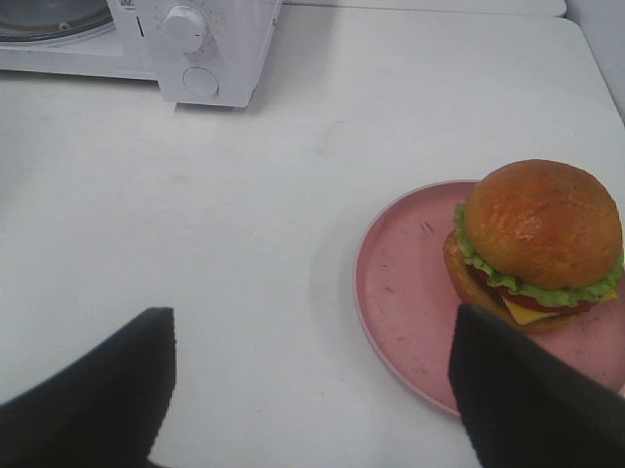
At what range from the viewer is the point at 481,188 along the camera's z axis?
0.32 metres

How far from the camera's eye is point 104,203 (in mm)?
451

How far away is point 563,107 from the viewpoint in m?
0.54

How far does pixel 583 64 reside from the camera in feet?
1.94

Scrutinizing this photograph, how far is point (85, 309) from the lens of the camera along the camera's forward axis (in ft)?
1.25

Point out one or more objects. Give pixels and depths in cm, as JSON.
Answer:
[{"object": "golden-bun burger", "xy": [536, 245], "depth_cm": 29.0}, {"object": "round pink plate", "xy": [405, 292], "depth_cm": 38.3}]

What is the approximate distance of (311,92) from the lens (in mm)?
556

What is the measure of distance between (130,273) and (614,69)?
0.56m

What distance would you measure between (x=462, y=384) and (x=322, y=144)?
402 mm

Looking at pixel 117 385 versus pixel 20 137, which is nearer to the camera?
pixel 117 385

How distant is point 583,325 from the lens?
0.36 meters

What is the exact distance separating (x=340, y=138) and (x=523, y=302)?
0.845 ft

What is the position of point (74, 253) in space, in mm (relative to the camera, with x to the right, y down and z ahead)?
(-201, 32, 415)

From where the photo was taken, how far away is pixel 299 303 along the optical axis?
38.4 cm

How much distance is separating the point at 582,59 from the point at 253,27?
0.40 metres

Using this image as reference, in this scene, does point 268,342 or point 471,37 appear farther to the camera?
point 471,37

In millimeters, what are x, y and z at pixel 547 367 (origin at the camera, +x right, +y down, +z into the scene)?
(42, 27, 88)

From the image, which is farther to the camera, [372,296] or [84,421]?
[372,296]
